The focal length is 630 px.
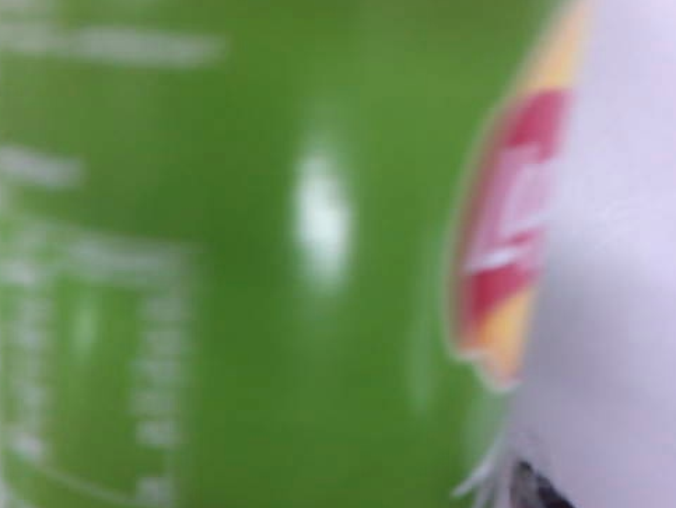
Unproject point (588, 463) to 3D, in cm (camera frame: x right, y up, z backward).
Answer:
(4.9, -4.1, -12.7)

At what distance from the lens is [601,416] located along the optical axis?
0.408ft

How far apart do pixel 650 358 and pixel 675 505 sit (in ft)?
0.105

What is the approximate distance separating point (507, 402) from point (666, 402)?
3.2 cm

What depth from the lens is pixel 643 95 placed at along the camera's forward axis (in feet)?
0.351

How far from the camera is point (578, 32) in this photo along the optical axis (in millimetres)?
104

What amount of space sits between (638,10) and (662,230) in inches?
1.48

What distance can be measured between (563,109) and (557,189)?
1.4 centimetres

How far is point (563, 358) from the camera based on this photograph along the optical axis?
121mm

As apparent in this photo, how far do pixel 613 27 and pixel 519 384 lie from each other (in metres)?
0.064

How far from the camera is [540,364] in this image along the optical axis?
0.401 ft

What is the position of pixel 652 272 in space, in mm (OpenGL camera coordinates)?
(56, -3, -115)

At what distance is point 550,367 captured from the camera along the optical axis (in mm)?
122

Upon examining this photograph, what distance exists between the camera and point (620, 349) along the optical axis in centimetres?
12.0

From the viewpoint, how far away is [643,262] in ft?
0.378

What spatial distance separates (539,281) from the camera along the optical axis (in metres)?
0.116

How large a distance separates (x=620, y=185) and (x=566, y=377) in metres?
0.037

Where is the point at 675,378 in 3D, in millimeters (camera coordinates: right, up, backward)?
(62, -23, -121)
